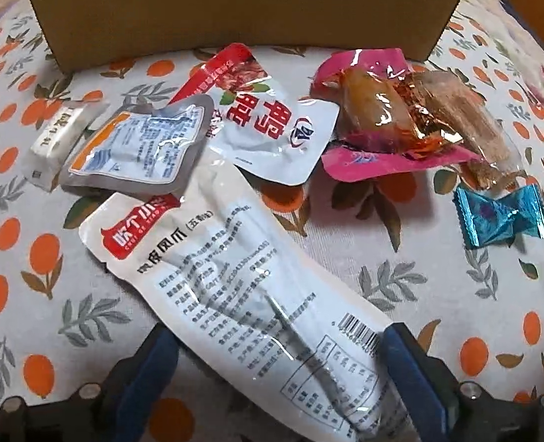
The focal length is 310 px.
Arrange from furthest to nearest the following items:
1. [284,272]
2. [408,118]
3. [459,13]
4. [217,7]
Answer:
[459,13] → [217,7] → [408,118] → [284,272]

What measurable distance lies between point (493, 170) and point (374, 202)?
0.089 meters

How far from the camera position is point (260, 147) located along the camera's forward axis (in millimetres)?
150

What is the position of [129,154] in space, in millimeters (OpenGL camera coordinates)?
(-70, 33, -137)

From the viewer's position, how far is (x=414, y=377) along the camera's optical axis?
0.078 meters

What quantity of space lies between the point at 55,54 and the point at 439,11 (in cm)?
29.4

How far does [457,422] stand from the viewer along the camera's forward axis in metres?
0.056

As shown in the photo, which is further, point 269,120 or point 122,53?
point 122,53

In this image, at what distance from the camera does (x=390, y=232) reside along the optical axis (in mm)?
146

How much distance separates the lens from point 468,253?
5.73 inches

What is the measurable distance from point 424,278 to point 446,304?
0.72 inches

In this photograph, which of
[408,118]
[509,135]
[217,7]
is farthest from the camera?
[509,135]

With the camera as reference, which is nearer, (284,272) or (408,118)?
(284,272)

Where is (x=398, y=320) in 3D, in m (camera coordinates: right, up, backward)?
(0.058, -0.045, -0.127)

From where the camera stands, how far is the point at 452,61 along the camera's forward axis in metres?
0.237

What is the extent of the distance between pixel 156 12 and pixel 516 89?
36.4cm

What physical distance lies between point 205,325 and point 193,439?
0.050m

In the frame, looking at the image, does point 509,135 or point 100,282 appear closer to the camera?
point 100,282

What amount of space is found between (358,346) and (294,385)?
0.094 feet

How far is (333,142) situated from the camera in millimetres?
152

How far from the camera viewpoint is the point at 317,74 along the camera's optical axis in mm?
179

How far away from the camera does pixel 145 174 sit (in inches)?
5.29

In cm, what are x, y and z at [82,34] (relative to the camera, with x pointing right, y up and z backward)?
(-13.6, 13.7, -15.7)
